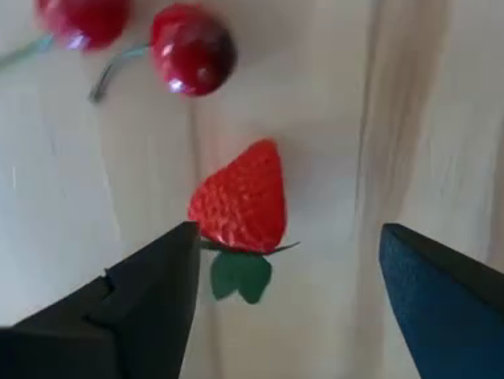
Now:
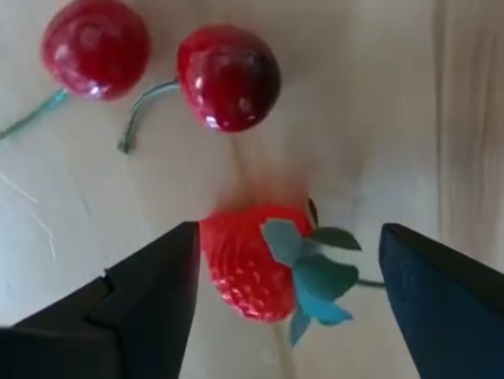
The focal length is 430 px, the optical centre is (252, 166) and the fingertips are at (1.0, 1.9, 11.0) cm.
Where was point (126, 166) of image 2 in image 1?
[94, 114]
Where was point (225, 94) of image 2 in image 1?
[188, 64]
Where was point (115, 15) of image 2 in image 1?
out of view
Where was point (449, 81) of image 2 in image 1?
[376, 83]
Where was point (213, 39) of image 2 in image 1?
[184, 16]
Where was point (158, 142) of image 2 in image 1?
[125, 96]
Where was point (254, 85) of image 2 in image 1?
[214, 60]
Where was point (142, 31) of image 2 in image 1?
out of view
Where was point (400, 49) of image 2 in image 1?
[341, 47]
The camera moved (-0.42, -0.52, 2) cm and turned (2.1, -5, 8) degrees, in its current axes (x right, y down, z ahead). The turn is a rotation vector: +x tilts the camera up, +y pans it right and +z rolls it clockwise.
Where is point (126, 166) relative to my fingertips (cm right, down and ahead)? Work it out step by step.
Same point in image 1: (94, 114)
Lens distortion: small
Without the rotation = (94, 114) rotated by (-2.1, 5, -8) degrees = (131, 150)
Shift in y = 150 - 166 = -16 px
Pixels from centre = 150 - 166 = -16 px
Depth = (focal length · move down - pixels from centre · move ahead) / shift = (430 · (-0.52) - (-16) · 2) / (-16) = (-223.6 - (-32)) / (-16) = -191.6 / (-16) = 12.0 cm
Right of the camera = (x - centre x) · depth / focal length = (126 - 252) · 12.0 / 430 = -3.5 cm
Down from the camera = (y - centre y) · depth / focal length = (166 - 166) · 12.0 / 430 = 0.0 cm
From the fingertips = (right, down, depth) - fingertips = (-3.5, 0.0, 12.0) - (1.0, 1.9, 11.0) = (-4.5, -1.9, 1.0) cm
Is that point where the fingertips would close? no
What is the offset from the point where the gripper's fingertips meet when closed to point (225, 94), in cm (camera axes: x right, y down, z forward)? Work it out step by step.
Same point in image 1: (188, 64)
Lens distortion: small
Without the rotation = (188, 64) rotated by (-2.1, 5, -8) degrees = (214, 89)
Shift in x = 214 - 225 = -11 px
Pixels from centre = 214 - 252 = -38 px
Depth = (focal length · move right - pixels from centre · move ahead) / shift = (430 · (-0.42) - (-38) · 2) / (-11) = (-180.6 - (-76)) / (-11) = -104.6 / (-11) = 9.5 cm
Right of the camera = (x - centre x) · depth / focal length = (225 - 252) · 9.5 / 430 = -0.6 cm
Down from the camera = (y - centre y) · depth / focal length = (94 - 166) · 9.5 / 430 = -1.6 cm
From the fingertips = (right, down, depth) - fingertips = (-0.6, -1.6, 9.5) - (1.0, 1.9, 11.0) = (-1.6, -3.5, -1.5) cm
Is that point where the fingertips would close? no
